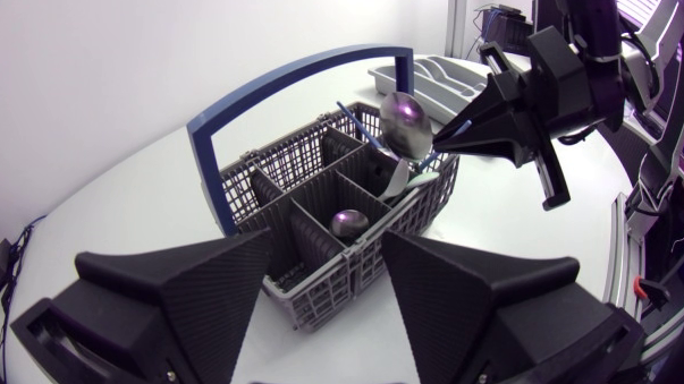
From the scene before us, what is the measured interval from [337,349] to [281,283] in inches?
3.66

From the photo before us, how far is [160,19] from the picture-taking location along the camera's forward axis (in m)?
0.37

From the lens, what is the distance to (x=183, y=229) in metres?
0.33

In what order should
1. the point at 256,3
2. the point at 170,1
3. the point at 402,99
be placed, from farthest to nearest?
the point at 256,3
the point at 170,1
the point at 402,99

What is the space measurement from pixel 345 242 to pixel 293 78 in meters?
0.12

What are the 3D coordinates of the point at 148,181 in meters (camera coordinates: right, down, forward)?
(-0.385, -0.012, 0.406)

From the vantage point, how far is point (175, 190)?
1.266ft

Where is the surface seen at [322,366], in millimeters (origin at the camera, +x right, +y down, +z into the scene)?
(-16, 171, 208)

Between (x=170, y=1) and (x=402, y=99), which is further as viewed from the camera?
(x=170, y=1)

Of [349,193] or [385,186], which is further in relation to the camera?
[385,186]

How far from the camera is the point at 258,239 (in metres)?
0.10

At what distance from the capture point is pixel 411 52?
21.8cm

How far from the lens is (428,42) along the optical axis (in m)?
1.08

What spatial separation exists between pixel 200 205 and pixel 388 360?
0.34 meters

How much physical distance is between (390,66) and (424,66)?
5.39 inches

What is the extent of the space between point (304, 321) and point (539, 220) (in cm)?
35.5

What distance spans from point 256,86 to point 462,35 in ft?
3.30

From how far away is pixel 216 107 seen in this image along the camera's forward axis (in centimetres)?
12.9

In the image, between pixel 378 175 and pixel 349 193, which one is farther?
pixel 378 175

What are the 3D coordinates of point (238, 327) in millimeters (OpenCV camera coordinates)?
(-37, 52, 81)

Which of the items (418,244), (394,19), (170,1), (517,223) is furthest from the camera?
(394,19)

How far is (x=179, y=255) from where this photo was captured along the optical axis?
0.201 feet

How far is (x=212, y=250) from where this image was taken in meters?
0.07
